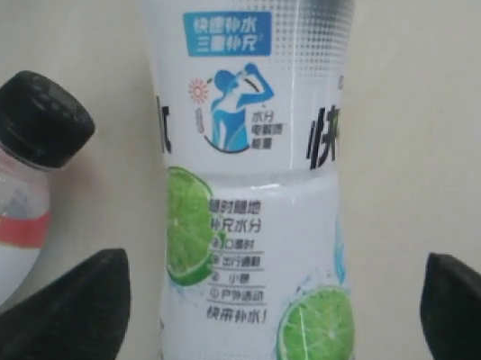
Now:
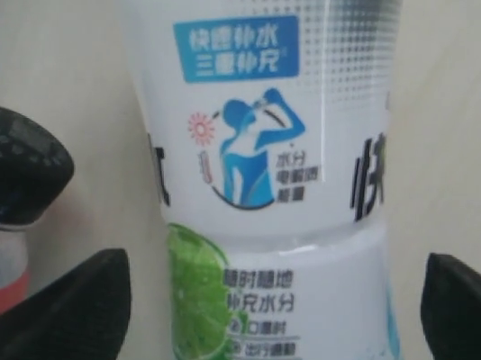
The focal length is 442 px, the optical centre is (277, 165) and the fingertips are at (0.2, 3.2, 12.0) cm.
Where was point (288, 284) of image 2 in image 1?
[257, 211]
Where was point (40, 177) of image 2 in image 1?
[70, 129]
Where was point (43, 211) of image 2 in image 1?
[69, 158]
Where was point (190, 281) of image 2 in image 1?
[184, 210]
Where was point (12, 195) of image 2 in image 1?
[46, 141]
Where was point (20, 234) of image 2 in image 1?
[46, 178]
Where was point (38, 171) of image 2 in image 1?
[69, 124]
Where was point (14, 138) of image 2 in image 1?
[52, 97]
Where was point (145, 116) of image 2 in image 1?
[155, 83]
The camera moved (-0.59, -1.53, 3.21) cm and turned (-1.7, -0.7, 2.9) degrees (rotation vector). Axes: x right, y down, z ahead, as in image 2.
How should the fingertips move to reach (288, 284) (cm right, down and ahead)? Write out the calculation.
Match in image 1: (257, 211)
Lens distortion: small
Corrected for the turn = (257, 211) rotated by (1.7, 0.7, -2.9) degrees = (264, 199)
Parallax in y = 199 - 284 = -85 px
Pixels from centre = 199 - 165 = 34 px
Depth = (focal length * move down - pixels from centre * move ahead) / parallax = (442 * (-1.53) - 34 * 3.21) / (-85) = (-676.26 - 109.14) / (-85) = -785.4 / (-85) = 9.2 cm
Right of the camera = (x - centre x) * depth / focal length = (288 - 277) * 9.2 / 442 = 0.2 cm
Down from the camera = (y - centre y) * depth / focal length = (284 - 165) * 9.2 / 442 = 2.5 cm
From the fingertips = (right, down, depth) - fingertips = (0.2, 2.5, 9.2) - (0.2, 3.2, 12.0) = (0.0, -0.7, -2.8) cm
Would the fingertips close on that exact spot? maybe
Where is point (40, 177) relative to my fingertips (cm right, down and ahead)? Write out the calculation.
Match in image 1: (70, 129)
Lens distortion: small
Corrected for the turn = (70, 129) rotated by (1.7, 0.7, -2.9) degrees = (74, 126)
Parallax in y = 126 - 177 = -51 px
Pixels from centre = 126 - 165 = -39 px
Depth = (focal length * move down - pixels from centre * move ahead) / parallax = (442 * (-1.53) - (-39) * 3.21) / (-51) = (-676.26 - (-125.19)) / (-51) = -551.07 / (-51) = 10.8 cm
Right of the camera = (x - centre x) * depth / focal length = (40 - 277) * 10.8 / 442 = -5.8 cm
Down from the camera = (y - centre y) * depth / focal length = (177 - 165) * 10.8 / 442 = 0.3 cm
From the fingertips = (right, down, depth) - fingertips = (-5.8, 0.3, 10.8) - (0.2, 3.2, 12.0) = (-6.0, -2.9, -1.2) cm
Would the fingertips close on that exact spot? no
